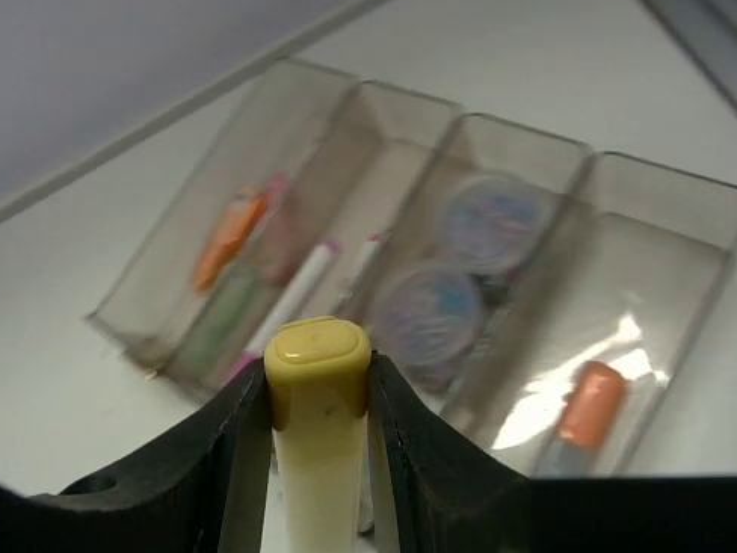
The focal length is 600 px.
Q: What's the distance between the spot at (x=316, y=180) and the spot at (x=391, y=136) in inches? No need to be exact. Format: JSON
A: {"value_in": 3}
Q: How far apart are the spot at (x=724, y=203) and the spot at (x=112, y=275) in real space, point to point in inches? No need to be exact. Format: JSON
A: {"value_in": 17}
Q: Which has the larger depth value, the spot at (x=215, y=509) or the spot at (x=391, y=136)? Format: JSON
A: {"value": "spot at (x=391, y=136)"}
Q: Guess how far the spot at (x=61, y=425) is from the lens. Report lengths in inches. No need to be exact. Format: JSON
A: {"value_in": 17}
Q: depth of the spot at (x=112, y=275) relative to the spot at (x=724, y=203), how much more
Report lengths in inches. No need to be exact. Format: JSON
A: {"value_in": 7}
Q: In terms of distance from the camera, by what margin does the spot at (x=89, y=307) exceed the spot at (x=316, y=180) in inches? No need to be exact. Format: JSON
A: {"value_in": 3}
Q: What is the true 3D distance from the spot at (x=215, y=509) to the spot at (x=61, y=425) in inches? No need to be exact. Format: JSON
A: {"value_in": 17}
